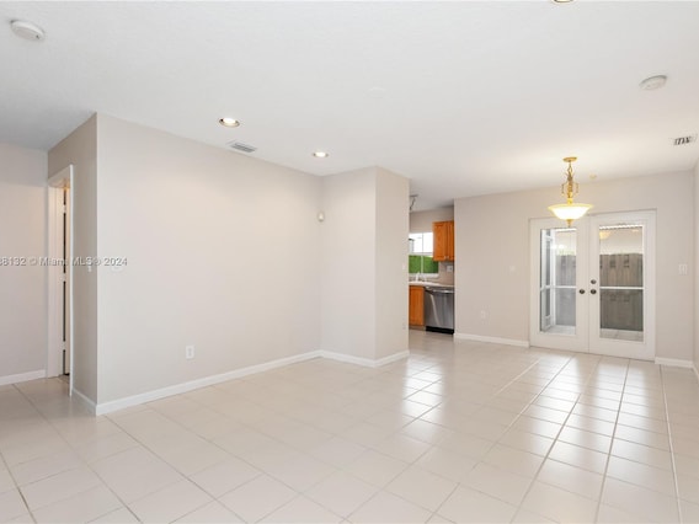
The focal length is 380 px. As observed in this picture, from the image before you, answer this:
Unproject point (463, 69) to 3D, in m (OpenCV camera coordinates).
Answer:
(0.72, -1.22, 2.35)

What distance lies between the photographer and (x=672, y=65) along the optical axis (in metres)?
2.24

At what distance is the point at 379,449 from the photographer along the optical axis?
2.55 m

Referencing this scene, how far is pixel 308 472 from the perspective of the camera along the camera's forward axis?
7.46 feet

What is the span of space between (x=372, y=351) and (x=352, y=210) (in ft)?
5.93

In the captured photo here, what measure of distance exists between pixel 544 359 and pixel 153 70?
17.4 ft

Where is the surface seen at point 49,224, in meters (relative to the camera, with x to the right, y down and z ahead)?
(-3.32, -0.42, 4.30)

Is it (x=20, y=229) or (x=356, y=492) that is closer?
(x=356, y=492)

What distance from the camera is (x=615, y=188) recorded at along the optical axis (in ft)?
16.7

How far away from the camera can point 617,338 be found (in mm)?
5119

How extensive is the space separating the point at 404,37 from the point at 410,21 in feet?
0.44

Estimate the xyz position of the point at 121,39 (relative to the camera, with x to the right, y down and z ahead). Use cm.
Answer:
(-127, -124, 214)

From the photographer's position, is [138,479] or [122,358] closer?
[138,479]

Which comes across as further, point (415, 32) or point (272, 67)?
point (272, 67)

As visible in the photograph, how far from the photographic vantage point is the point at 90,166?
3.31m

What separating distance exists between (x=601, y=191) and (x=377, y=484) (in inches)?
202

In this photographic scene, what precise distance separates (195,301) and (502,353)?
4172 mm

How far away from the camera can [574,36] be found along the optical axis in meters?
1.98

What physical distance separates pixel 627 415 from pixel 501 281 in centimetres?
313

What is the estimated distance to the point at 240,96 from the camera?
282 cm

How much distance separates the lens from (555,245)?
18.6ft

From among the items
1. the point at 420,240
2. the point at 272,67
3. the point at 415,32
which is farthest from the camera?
the point at 420,240

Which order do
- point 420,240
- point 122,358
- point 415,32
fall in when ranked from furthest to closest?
point 420,240
point 122,358
point 415,32
